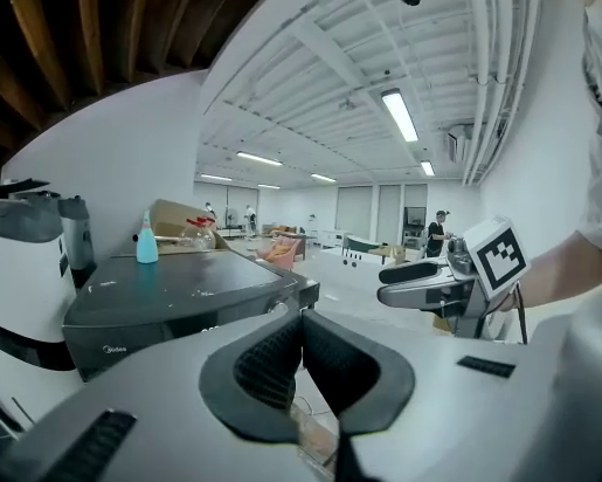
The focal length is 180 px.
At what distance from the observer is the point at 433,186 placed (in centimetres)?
386.8

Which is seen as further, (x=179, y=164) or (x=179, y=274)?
(x=179, y=164)

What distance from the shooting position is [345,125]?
8.247 ft

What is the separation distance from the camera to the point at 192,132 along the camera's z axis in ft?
4.763

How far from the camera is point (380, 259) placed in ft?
10.643

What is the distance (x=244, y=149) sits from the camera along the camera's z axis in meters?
3.754

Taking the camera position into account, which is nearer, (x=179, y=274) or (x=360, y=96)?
(x=179, y=274)

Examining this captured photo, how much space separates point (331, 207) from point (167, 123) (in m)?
4.449

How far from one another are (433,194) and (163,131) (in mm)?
5455

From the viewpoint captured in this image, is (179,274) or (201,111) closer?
(179,274)

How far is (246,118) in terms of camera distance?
239.0 centimetres

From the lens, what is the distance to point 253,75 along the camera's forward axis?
1466 mm

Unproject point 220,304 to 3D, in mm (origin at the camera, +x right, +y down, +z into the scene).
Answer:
(-180, 146, 370)

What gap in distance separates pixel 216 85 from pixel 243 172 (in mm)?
3846

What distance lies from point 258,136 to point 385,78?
8.193 ft

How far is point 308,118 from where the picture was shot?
7.944 feet

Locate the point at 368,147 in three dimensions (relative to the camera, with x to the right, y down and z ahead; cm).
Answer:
(143.2, -193.0, 326.0)
